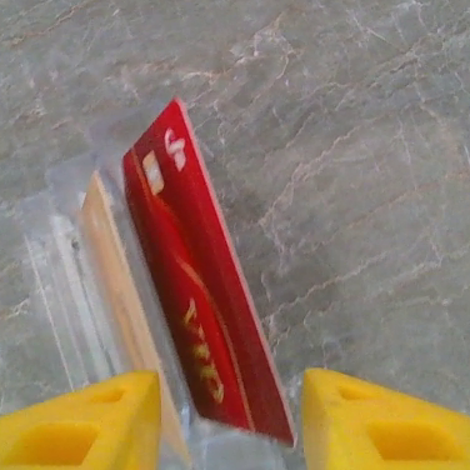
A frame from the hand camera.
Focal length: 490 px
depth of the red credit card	0.127 m
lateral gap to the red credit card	left by 0.007 m
